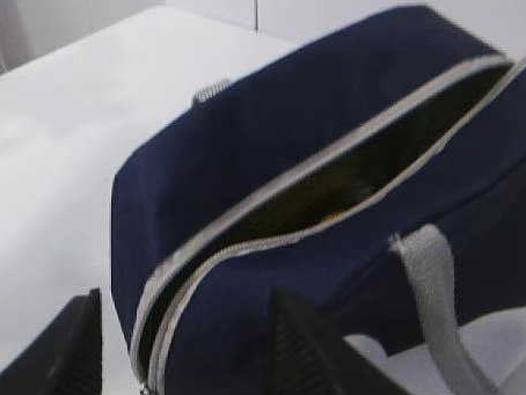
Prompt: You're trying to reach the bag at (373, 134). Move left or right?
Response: right

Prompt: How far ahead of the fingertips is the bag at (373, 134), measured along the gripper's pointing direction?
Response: around 0.149 meters

